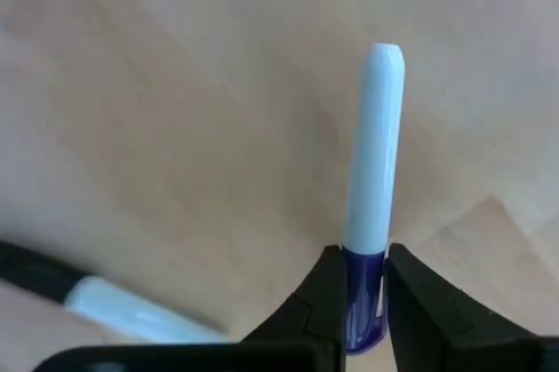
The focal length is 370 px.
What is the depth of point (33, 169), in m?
0.112
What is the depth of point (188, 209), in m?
0.116
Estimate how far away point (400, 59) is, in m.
0.086
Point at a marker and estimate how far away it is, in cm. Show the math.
Pixel: (90, 297)
Edges: (87, 317), (103, 279)
Size in the image = sqrt((103 - 87)^2 + (317 - 279)^2) = 41 px
True size: about 1.2 cm
Distance = focal length * true size / size in the image = 370 * 1.2 / 41 = 10.8 cm
